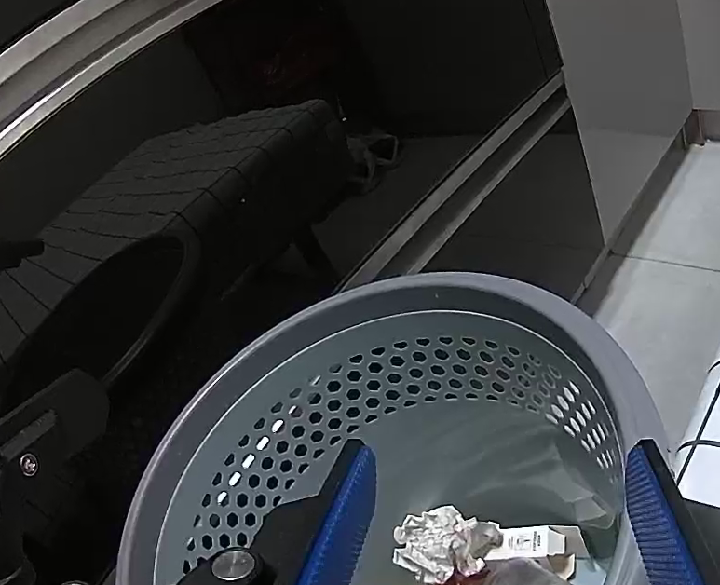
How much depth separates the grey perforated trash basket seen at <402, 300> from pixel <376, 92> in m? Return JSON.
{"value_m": 0.145}

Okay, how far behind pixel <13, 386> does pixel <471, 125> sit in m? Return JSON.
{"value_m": 0.235}

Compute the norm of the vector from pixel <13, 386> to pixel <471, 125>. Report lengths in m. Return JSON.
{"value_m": 0.460}

